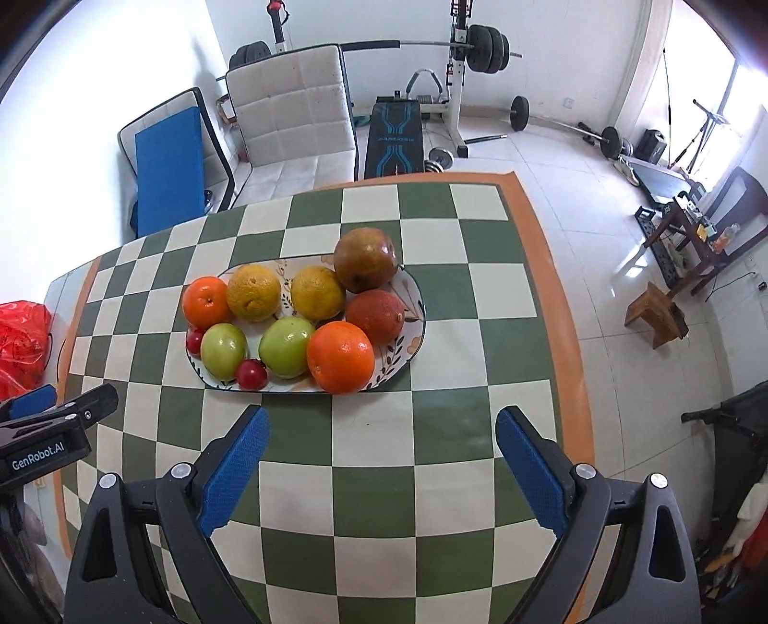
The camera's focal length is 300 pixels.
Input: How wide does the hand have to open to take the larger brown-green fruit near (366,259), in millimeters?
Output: around 60mm
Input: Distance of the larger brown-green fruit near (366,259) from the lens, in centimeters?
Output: around 26.9cm
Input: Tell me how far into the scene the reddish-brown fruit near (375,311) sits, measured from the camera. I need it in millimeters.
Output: around 266mm
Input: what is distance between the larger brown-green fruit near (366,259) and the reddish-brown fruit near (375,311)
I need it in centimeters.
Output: around 4.9cm
